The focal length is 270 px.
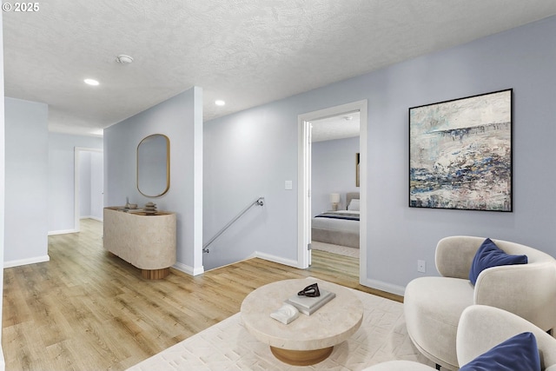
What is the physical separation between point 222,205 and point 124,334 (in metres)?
2.95

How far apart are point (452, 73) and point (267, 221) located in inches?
114

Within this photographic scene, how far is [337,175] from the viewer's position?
7.23 metres

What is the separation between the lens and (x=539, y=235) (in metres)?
2.09

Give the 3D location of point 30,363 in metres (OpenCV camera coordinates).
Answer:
(-1.63, 1.17, 1.78)

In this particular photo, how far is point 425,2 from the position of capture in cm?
188

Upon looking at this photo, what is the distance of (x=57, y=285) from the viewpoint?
316 cm

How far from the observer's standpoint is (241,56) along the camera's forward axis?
8.75 ft

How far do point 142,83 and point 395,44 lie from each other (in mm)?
2885

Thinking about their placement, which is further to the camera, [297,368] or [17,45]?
[17,45]

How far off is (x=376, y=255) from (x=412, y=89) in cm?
178

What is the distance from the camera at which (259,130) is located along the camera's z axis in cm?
429

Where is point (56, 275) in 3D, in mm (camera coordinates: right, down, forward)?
(-2860, 1169, 3492)

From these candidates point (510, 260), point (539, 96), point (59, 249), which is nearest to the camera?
point (510, 260)

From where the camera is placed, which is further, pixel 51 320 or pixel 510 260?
pixel 51 320

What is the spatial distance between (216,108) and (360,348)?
3813 millimetres

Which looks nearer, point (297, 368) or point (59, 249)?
point (297, 368)

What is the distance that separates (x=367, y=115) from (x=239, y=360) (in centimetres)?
264

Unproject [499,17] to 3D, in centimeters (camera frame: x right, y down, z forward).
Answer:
(168, -127, 205)

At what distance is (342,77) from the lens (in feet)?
10.5

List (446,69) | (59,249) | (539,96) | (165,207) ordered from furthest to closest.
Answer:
(59,249) → (165,207) → (446,69) → (539,96)

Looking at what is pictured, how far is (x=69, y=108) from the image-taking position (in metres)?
4.41

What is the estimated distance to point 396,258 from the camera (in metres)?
2.85
